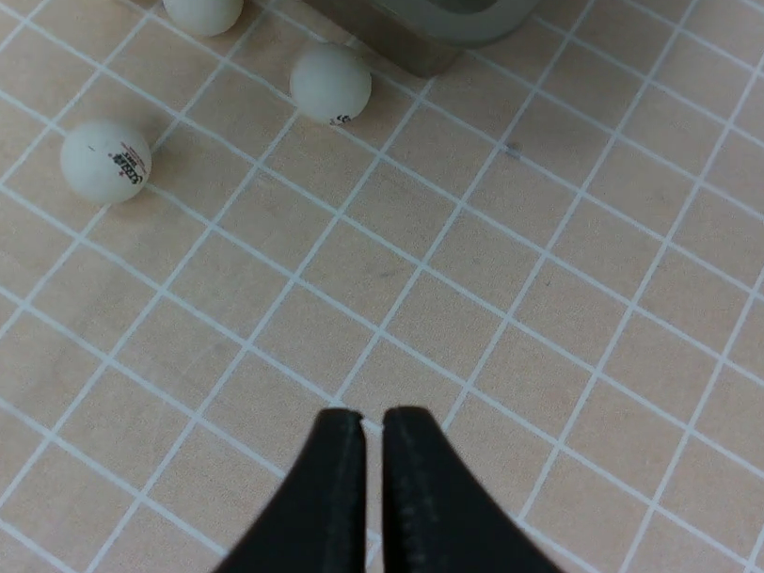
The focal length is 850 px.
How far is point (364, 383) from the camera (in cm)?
39.0
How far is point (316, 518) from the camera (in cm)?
8.6
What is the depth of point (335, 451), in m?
0.10
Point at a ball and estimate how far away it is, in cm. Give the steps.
Position in the image: (105, 148)
Opposite edges: (60, 161), (151, 161)
Span in pixels = 151 - 60 = 91 px
Actual span ≈ 3.9 cm
Depth = focal length × actual span / span in pixels = 850 × 3.9 / 91 = 36.4 cm
